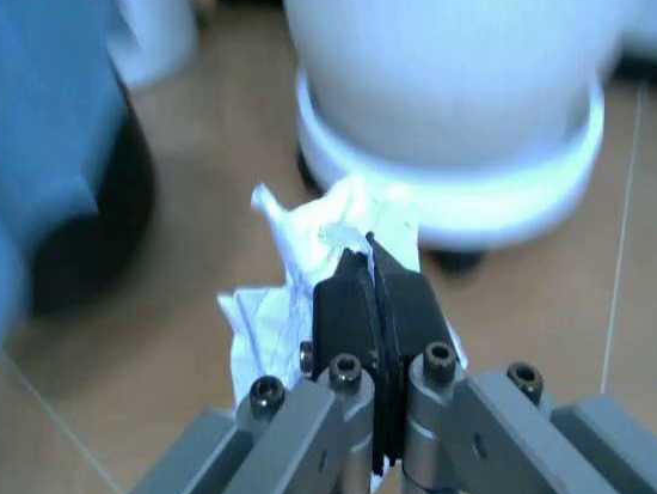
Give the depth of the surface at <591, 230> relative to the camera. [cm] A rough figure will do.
47 cm.

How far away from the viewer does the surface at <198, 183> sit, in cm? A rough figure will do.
57 cm.

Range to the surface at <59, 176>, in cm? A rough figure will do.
30 cm.

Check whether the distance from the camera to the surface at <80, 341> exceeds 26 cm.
Yes.

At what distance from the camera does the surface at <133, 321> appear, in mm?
430 mm.

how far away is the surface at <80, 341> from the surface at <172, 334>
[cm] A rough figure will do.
10 cm.

